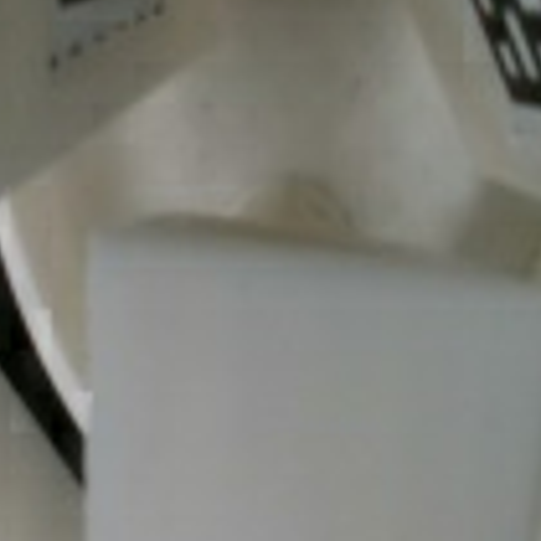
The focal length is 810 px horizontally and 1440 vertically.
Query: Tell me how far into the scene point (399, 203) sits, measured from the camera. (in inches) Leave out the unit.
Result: 5.7
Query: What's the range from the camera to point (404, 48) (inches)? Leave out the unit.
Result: 5.5
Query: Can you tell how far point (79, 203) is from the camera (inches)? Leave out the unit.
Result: 5.9
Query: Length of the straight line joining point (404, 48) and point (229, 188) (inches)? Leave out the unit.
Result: 1.3
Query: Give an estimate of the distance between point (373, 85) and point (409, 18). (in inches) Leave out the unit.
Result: 0.3
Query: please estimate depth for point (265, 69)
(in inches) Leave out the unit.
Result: 5.6
